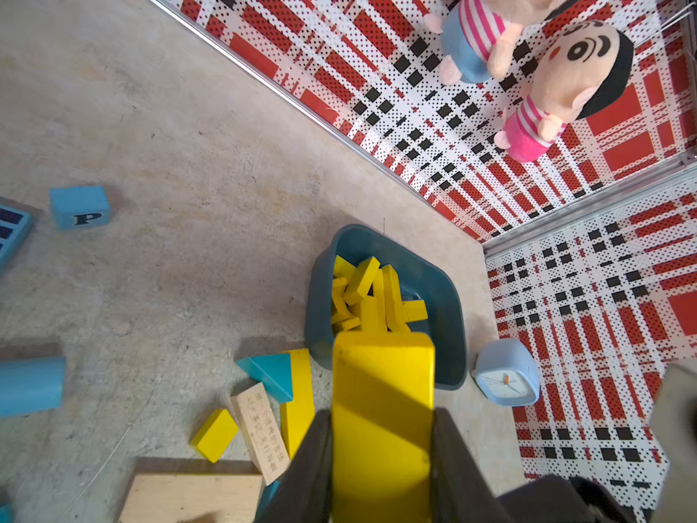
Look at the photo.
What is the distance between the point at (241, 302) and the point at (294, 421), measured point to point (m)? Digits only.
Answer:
0.119
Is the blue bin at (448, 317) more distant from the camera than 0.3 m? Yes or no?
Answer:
yes
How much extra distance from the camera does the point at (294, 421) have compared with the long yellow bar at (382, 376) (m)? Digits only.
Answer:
0.204
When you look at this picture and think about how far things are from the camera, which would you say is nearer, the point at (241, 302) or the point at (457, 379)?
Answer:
point at (241, 302)
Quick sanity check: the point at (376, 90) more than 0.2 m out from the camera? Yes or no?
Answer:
yes
